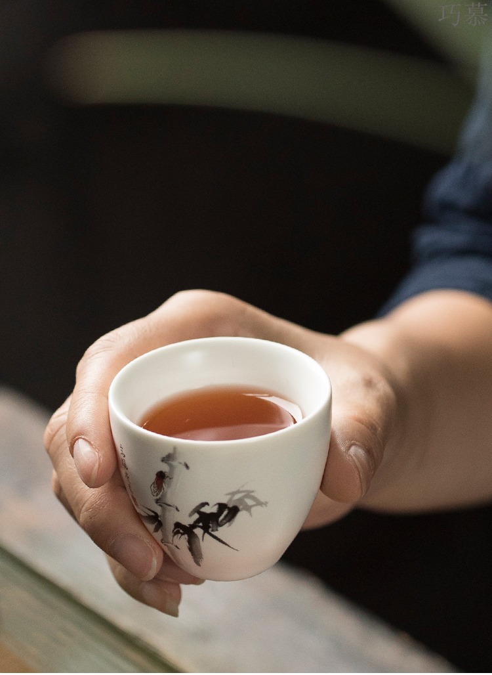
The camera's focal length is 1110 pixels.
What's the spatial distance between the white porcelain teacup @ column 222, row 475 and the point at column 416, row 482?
18.4 centimetres.

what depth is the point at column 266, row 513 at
34.0 centimetres.

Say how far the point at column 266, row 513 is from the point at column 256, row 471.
1.8 centimetres.

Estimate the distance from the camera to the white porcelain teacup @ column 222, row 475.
32.8 centimetres.

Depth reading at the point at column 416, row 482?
49.2 centimetres.

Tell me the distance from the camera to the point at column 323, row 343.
43.5 centimetres.

